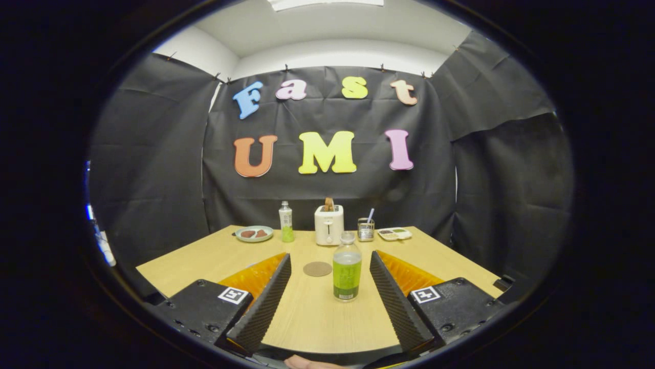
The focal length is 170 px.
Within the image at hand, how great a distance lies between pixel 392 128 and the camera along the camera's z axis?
0.984 metres

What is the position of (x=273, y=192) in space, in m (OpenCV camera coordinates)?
(-0.357, 0.032, 0.954)

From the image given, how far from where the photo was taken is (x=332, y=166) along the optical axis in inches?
38.42

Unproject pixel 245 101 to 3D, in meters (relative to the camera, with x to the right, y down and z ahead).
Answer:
(-0.665, -0.765, 0.967)

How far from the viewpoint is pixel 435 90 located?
0.943 metres

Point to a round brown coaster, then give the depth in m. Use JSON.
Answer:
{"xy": [317, 268], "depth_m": 0.465}

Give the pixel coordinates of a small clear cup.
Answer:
[365, 229]

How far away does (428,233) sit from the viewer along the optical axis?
0.939 m

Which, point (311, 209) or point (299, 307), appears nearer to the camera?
point (299, 307)

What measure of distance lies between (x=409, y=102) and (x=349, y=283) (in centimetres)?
130.3

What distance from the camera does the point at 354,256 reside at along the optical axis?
29.2 centimetres

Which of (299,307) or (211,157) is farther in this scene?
(211,157)

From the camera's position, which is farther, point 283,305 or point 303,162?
point 303,162

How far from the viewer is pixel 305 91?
98.8 centimetres

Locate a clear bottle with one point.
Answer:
[347, 266]

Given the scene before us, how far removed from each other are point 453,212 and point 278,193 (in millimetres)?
1199

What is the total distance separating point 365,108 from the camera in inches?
39.47

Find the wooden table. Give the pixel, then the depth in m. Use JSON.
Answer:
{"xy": [204, 261], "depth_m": 0.389}

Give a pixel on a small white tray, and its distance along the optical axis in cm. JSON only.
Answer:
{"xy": [394, 233], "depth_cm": 71.2}

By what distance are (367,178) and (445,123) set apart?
83.7 cm

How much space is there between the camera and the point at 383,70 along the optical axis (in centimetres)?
101.1

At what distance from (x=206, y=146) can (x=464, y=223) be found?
193.8 cm

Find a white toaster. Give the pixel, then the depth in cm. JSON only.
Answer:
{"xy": [329, 224], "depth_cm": 66.8}
